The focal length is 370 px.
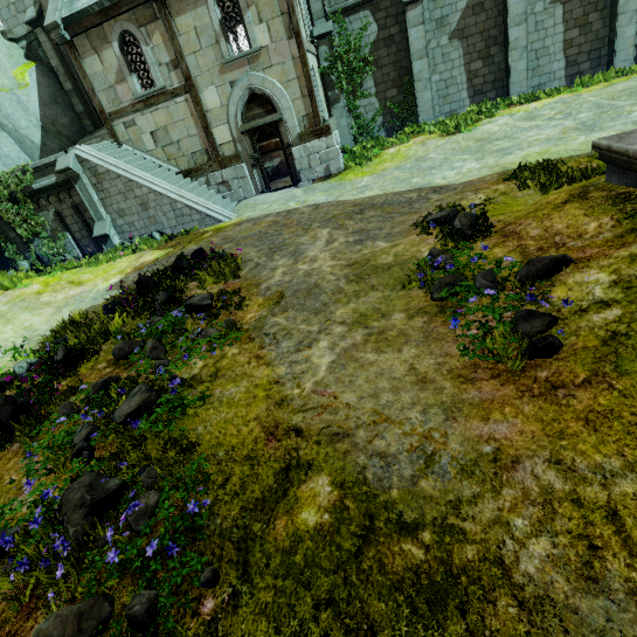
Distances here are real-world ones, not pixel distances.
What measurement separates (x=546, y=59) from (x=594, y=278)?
16962 millimetres

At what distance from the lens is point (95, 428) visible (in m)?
4.61

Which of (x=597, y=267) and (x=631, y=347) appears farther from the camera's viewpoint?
(x=597, y=267)

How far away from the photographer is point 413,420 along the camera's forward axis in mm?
3580

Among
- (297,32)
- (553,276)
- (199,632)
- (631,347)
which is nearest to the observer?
(199,632)

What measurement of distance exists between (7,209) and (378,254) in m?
15.4

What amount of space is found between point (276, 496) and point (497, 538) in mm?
1715

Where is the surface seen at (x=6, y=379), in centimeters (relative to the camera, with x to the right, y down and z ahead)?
(-500, 98, 573)

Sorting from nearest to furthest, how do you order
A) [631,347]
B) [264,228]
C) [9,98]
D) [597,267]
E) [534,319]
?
1. [631,347]
2. [534,319]
3. [597,267]
4. [264,228]
5. [9,98]

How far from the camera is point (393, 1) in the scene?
1589 centimetres

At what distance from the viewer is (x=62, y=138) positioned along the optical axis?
17.5 m

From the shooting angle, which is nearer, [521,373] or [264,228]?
[521,373]

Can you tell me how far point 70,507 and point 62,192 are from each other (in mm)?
14699

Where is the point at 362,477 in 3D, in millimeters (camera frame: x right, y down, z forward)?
(373, 1358, 3180)

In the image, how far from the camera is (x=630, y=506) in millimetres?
2441

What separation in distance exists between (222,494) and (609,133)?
12204 millimetres

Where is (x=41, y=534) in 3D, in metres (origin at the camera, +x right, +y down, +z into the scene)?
(-2.56, 2.00, 3.29)

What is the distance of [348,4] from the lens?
629 inches

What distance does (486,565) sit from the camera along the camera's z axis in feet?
7.93

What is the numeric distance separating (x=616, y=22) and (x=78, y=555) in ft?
73.1

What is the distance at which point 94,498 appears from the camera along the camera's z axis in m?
3.43

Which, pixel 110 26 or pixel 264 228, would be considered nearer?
pixel 264 228

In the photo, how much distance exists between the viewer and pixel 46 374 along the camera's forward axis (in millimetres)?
6507
